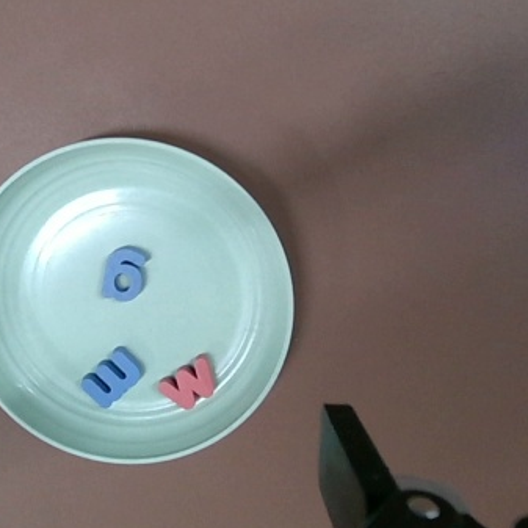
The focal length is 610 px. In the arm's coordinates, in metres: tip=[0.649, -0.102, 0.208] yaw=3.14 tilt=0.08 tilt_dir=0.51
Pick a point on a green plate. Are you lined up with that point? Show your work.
Green plate: at (13, 292)
Spot straight below the gripper: (189, 263)
Gap right in the picture ≈ -0.110 m
Gap up in the picture ≈ -0.017 m
Picture right, in the arm's axes = (cos(yaw), sin(yaw)) = (cos(3.14), sin(3.14)) = (-1.000, 0.002)
Picture up, in the arm's axes = (-sin(yaw), cos(yaw)) = (-0.002, -1.000)
Move = gap right · picture right + gap up · picture up = -0.110 · (-1.000, 0.002) + (-0.017) · (-0.002, -1.000) = (0.110, 0.017) m
Target = tip + move = (0.649, -0.102) + (0.110, 0.017) = (0.759, -0.085) m
Distance to move = √(0.110² + 0.017²) = 0.111 m
Lined up (within 0.02 m)? 0.111 ≥ 0.02, so no
